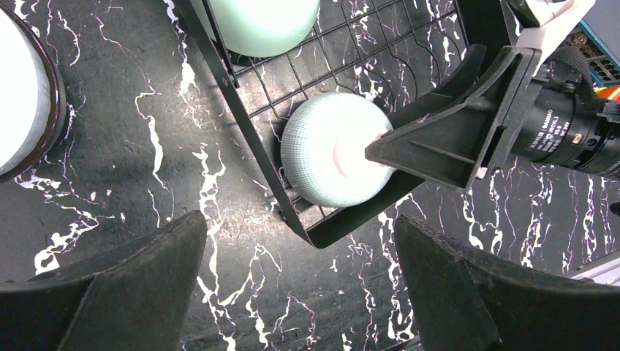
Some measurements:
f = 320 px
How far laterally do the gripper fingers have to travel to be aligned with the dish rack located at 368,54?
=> right 7.2 centimeters
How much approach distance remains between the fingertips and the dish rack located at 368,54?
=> around 24.0 centimeters
